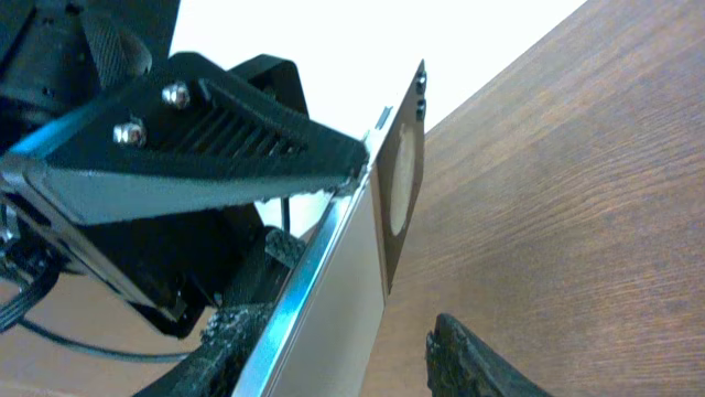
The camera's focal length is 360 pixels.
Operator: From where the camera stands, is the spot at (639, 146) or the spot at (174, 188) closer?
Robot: The spot at (174, 188) is in front.
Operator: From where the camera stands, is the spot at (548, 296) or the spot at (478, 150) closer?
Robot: The spot at (548, 296) is in front.
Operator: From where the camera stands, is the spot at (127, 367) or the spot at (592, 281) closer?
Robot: The spot at (592, 281) is in front.
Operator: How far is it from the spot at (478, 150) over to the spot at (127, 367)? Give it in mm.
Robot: approx 793 mm
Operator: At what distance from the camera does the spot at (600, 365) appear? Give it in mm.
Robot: Depth: 228 mm.
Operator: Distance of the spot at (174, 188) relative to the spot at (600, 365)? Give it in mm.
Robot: I'd say 271 mm.
